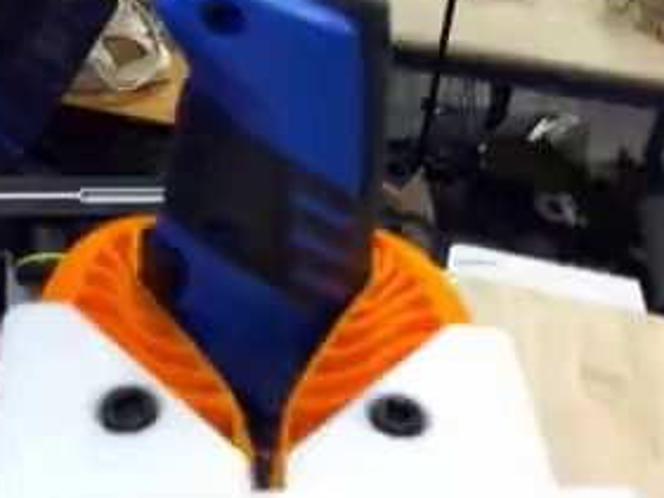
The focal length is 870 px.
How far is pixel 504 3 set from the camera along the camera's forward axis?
93.34 inches

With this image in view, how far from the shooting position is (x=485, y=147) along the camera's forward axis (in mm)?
2586

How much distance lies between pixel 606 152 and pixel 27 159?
2084mm

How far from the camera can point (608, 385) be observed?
801mm

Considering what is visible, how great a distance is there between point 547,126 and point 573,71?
2.355ft

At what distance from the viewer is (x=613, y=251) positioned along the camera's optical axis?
2.458 metres

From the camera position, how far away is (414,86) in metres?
3.444

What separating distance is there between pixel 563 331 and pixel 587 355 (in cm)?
3.7

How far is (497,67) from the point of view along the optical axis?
1.976 m

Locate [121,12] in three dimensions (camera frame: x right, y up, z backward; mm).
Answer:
(-351, 395, -1393)

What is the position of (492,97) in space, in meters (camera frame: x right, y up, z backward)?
(0.578, 0.553, -3.183)

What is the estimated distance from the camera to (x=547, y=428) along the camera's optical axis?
0.735m

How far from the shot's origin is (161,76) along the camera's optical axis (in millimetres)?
1472

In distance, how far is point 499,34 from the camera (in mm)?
2103

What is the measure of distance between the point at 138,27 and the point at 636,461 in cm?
104.3

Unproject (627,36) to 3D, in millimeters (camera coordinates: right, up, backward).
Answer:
(742, 541, -2235)

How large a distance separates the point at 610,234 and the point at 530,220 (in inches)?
8.35
